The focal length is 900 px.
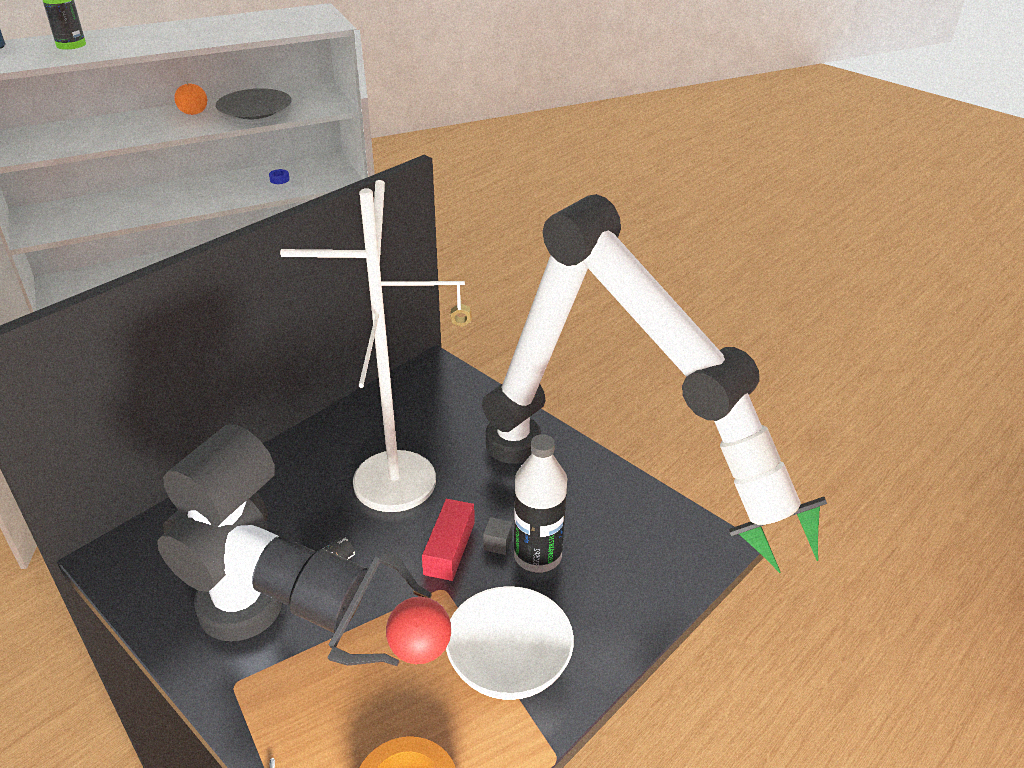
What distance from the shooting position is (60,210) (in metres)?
2.284

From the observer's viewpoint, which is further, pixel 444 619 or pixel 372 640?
pixel 372 640

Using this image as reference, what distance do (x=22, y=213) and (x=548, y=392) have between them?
1.491 metres

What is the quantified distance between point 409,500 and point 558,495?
27.3 centimetres

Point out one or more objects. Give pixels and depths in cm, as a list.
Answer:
- bottle (539, 508): 116.7 cm

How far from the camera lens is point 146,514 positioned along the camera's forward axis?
1.323 m

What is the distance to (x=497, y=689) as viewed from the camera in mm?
1096

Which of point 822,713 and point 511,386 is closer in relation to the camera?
point 511,386

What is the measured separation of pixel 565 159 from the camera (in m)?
4.000

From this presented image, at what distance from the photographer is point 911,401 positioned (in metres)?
2.703

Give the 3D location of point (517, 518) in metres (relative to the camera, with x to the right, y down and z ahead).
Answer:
(0.007, 0.180, 1.206)

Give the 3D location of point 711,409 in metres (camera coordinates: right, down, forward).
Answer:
(0.246, 0.031, 1.107)

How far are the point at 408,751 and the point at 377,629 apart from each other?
209 millimetres

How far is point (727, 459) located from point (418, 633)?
17.40 inches

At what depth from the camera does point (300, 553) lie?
39.29 inches

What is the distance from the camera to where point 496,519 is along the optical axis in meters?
1.278

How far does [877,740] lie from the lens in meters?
1.846

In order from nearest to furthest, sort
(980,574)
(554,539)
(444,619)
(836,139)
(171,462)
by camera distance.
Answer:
1. (444,619)
2. (554,539)
3. (171,462)
4. (980,574)
5. (836,139)
